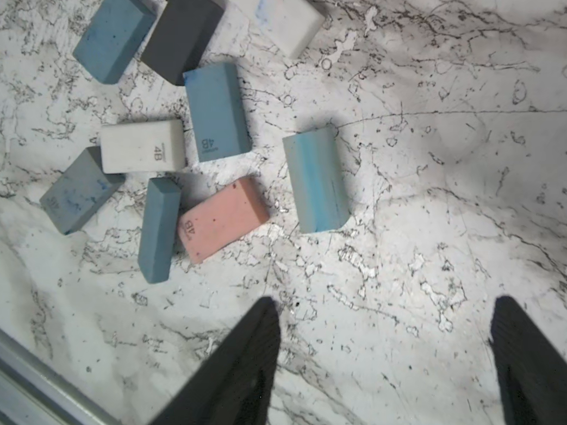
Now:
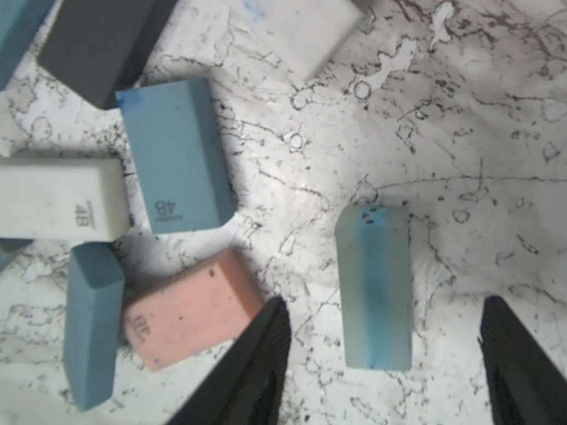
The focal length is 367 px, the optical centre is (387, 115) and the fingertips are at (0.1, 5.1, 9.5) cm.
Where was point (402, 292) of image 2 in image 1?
[328, 174]
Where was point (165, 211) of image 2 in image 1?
[208, 146]
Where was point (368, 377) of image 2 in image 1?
[338, 265]
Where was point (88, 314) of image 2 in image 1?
[159, 211]
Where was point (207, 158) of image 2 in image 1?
[233, 110]
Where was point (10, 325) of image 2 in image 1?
[104, 244]
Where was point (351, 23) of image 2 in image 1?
[316, 21]
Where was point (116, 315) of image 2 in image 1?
[174, 219]
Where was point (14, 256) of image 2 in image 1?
[113, 190]
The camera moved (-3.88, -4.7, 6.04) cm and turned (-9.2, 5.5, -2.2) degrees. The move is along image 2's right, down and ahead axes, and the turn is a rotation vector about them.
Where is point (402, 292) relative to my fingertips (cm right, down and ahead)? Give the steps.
In image 1: (328, 174)
Lens distortion: small
With the camera's turn undone = (328, 174) rotated by (9.2, -5.5, 2.2) degrees = (291, 112)
Parallax in y = 112 − 292 = -180 px
Pixels from centre = 112 − 115 = -3 px
Depth = (focal length × move down − pixels from centre × move ahead) / parallax = (367 × (-4.7) − (-3) × 6.04) / (-180) = (-1724.9 − (-18.12)) / (-180) = -1706.78 / (-180) = 9.5 cm
Right of the camera ≈ 0.4 cm
Down from the camera ≈ 4.3 cm
Offset = (right, down, depth) − fingertips = (0.4, 4.3, 9.5) − (0.1, 5.1, 9.5) = (0.3, -0.8, 0.0) cm
Between the fingers? yes
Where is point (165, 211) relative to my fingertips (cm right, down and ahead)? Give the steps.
In image 1: (208, 146)
Lens distortion: small
With the camera's turn undone = (208, 146) rotated by (9.2, -5.5, 2.2) degrees = (162, 79)
Parallax in y = 79 − 211 = -132 px
Pixels from centre = 79 − 115 = -36 px
Depth = (focal length × move down − pixels from centre × move ahead) / parallax = (367 × (-4.7) − (-36) × 6.04) / (-132) = (-1724.9 − (-217.44)) / (-132) = -1507.46 / (-132) = 11.4 cm
Right of the camera ≈ -6.9 cm
Down from the camera ≈ 2.8 cm
Offset = (right, down, depth) − fingertips = (-6.9, 2.8, 11.4) − (0.1, 5.1, 9.5) = (-7.0, -2.3, 1.9) cm
Between the fingers? no
